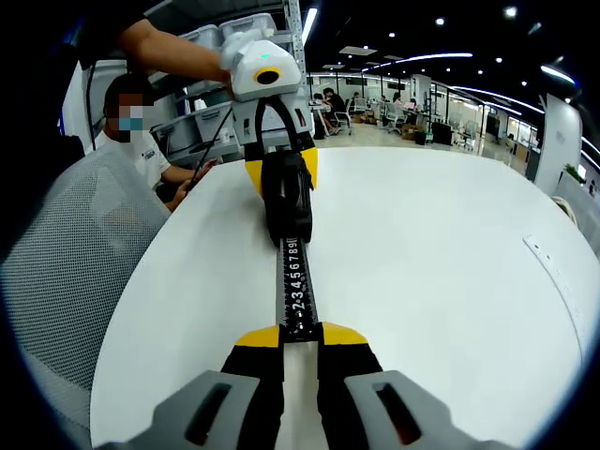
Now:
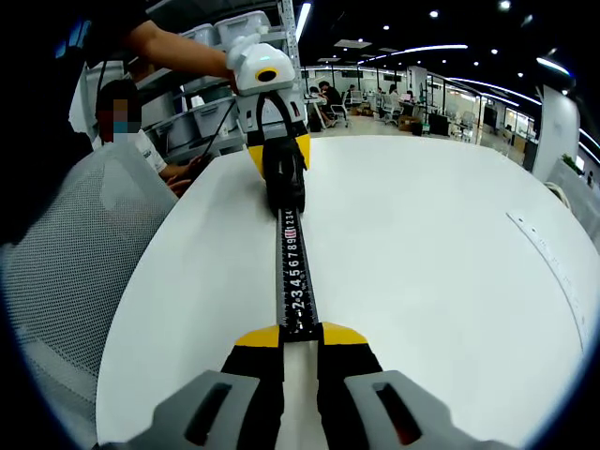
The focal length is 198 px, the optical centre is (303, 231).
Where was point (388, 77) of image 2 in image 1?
[392, 85]
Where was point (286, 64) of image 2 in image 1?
[290, 63]
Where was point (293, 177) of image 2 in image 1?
[299, 201]
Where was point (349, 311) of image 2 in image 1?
hidden
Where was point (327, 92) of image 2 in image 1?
[331, 99]
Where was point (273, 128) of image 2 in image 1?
[275, 136]
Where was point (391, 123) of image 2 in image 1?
[394, 131]
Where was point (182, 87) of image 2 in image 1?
[185, 89]
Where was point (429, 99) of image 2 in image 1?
[433, 108]
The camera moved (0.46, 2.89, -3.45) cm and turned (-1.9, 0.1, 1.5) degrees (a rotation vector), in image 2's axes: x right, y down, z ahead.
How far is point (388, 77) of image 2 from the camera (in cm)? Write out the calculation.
Match in image 1: (392, 85)
Lens distortion: too large to triangulate
Depth by eye ≈ 418.5 cm
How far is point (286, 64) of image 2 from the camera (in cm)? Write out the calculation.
Match in image 1: (290, 63)
Lens distortion: too large to triangulate
Depth by eye ≈ 17.6 cm
